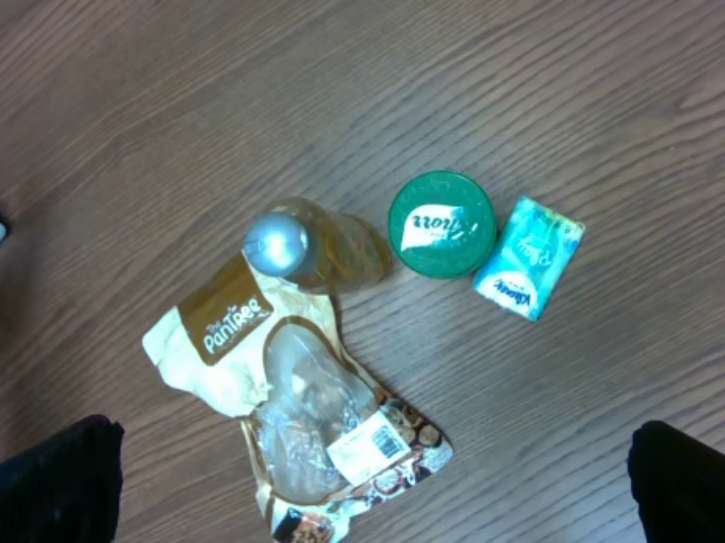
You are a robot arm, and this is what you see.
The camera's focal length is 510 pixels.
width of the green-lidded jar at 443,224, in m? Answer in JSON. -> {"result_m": 0.063}
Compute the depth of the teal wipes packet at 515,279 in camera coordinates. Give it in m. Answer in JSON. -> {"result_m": 0.352}
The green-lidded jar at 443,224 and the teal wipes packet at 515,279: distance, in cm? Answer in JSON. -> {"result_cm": 8.4}
